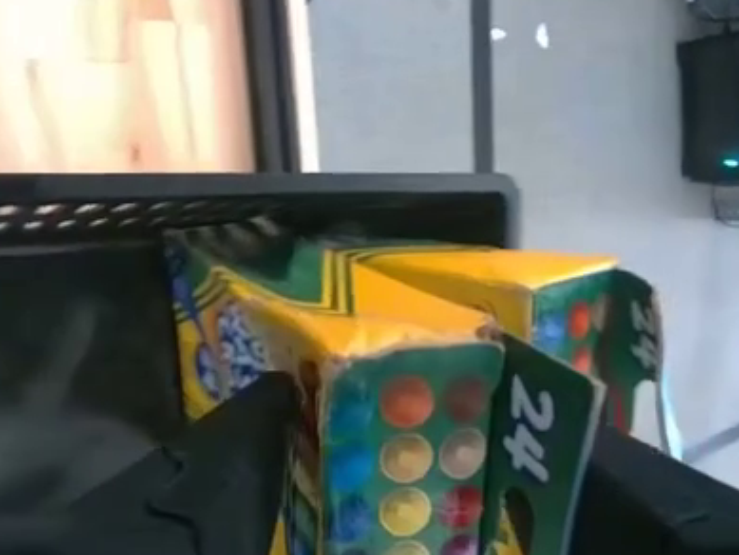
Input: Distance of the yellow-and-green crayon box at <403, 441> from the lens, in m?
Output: 0.082 m.
